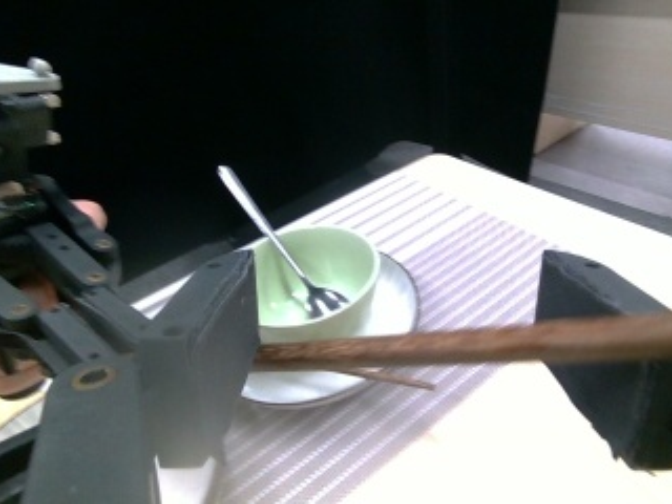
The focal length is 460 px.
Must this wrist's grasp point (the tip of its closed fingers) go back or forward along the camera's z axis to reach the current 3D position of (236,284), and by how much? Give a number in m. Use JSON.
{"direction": "back", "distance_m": 0.024}

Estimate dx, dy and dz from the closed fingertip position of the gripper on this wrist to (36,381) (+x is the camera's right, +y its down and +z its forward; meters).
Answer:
(-0.164, 0.059, 0.122)

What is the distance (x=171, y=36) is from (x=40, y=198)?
1117 mm

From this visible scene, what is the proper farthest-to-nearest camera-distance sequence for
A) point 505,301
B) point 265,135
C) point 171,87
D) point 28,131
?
point 265,135 > point 171,87 > point 505,301 > point 28,131

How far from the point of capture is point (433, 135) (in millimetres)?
1736

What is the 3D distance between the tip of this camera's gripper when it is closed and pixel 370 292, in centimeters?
22.3

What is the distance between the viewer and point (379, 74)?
1.63 metres

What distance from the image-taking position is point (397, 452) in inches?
11.82

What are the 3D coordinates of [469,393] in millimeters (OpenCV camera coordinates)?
(96, 102, 325)

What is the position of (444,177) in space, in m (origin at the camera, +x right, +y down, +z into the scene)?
(0.138, -0.095, 0.577)

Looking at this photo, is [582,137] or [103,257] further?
[582,137]

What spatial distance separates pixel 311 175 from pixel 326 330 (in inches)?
53.38

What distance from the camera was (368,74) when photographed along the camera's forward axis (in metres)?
1.60

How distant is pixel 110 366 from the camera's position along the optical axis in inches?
2.74

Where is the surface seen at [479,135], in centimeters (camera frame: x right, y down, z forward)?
(49.7, -40.2, 154.9)

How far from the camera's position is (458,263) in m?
0.44

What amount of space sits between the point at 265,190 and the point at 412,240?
1.11m

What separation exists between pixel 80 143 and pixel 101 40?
0.24 metres

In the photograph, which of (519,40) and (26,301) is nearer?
(26,301)

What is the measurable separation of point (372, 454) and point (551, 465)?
11.2 centimetres

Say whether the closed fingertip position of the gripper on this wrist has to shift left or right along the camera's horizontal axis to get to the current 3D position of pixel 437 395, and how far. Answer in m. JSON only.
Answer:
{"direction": "right", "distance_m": 0.060}

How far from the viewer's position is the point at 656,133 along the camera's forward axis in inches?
53.89

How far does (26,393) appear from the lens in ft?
0.80

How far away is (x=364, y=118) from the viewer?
1682 mm

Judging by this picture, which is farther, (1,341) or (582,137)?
(582,137)

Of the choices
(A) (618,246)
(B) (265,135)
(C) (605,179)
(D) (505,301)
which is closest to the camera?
(D) (505,301)

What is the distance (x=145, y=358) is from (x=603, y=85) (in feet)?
5.64
